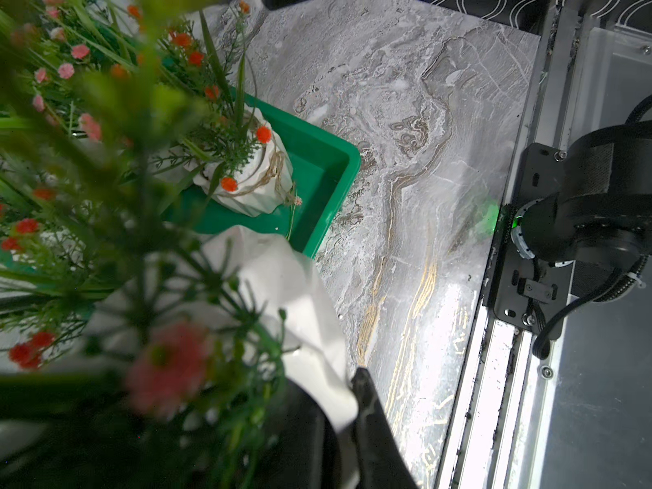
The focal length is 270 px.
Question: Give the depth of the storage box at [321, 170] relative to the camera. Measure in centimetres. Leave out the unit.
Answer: 32.1

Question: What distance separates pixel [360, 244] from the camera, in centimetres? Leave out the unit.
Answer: 30.9

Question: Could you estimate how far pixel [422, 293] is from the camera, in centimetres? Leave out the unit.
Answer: 29.5

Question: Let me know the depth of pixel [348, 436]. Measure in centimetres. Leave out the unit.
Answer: 7.5

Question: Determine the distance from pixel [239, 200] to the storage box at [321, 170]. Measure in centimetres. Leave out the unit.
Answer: 10.5

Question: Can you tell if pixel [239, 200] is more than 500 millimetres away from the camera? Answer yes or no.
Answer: No.

